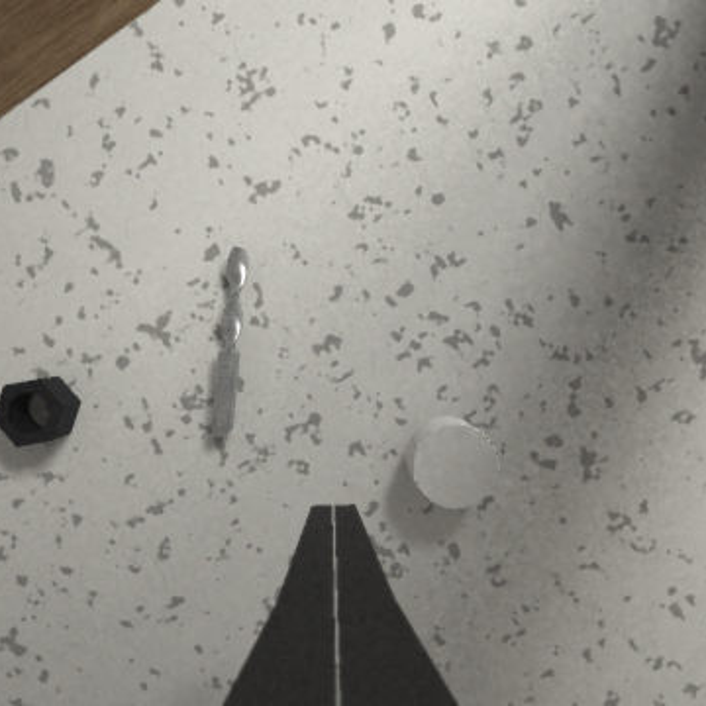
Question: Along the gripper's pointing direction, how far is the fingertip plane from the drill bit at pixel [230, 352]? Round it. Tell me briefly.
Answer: Approximately 9 centimeters.

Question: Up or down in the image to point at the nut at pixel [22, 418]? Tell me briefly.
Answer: Up in the wrist-cam view.

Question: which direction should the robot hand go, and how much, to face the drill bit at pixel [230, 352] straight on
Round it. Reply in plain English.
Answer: 5 centimeters left and 5 centimeters up to line up with the drill bit at pixel [230, 352].

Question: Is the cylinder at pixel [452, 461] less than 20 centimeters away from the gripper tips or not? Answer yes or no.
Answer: yes

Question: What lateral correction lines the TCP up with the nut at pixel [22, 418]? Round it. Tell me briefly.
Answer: Just about 16 centimeters left.

